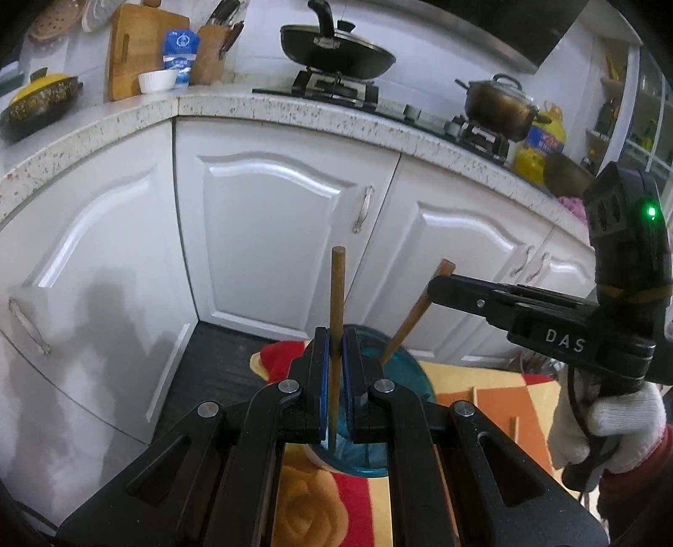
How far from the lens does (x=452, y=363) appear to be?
2.921ft

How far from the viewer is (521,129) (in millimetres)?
507

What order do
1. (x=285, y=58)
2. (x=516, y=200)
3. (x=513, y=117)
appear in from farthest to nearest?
(x=285, y=58), (x=513, y=117), (x=516, y=200)

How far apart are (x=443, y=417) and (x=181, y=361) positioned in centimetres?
87.3

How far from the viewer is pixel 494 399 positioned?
323 mm

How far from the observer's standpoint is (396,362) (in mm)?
219

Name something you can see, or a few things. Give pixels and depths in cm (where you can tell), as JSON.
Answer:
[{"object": "brown wooden chopstick", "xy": [338, 290]}, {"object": "speckled countertop", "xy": [294, 110], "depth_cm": 35.7}, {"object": "blue cup", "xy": [405, 373], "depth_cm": 21.5}, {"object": "pot", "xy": [500, 104], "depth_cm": 47.6}, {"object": "black pan", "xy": [337, 50]}]

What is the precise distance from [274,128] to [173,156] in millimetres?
235

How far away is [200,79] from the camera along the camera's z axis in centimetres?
54.0

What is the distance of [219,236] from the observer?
570 millimetres

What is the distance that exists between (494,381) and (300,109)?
55.2 cm

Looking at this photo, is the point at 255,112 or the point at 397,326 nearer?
the point at 255,112

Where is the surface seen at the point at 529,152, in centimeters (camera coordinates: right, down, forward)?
(77.2, -48.4, 71.3)

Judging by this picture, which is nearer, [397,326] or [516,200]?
[516,200]

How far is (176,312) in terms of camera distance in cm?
62.3

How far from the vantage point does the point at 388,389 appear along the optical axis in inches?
2.99

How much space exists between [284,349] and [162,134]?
0.450 metres

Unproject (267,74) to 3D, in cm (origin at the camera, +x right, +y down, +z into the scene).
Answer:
(-24.5, -75.4, 73.7)
